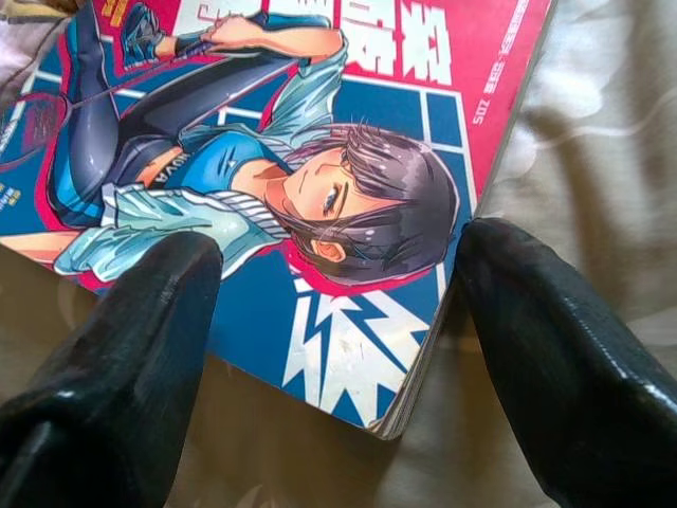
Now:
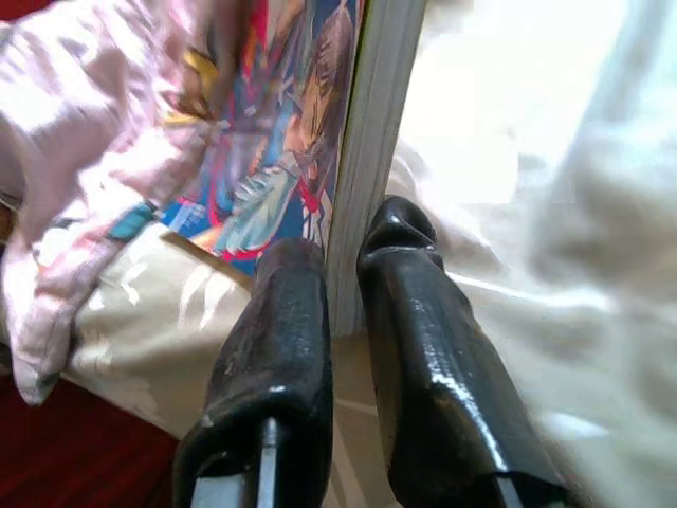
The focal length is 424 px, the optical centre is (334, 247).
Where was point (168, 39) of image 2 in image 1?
out of view
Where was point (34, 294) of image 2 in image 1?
out of view
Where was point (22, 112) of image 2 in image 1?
out of view
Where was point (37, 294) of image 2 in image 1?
out of view
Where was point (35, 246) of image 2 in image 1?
out of view
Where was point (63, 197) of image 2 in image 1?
out of view
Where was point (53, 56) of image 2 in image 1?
out of view
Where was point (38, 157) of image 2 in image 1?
out of view
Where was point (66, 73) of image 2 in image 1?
out of view
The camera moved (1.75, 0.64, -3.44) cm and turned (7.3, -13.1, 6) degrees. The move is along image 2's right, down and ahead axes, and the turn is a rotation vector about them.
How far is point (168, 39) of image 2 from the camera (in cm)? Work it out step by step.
In image 1: out of view, so can't triangulate
Depth by eye ≈ 28.3 cm
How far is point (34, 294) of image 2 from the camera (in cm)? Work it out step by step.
In image 1: out of view, so can't triangulate
Depth by eye ≈ 27.8 cm
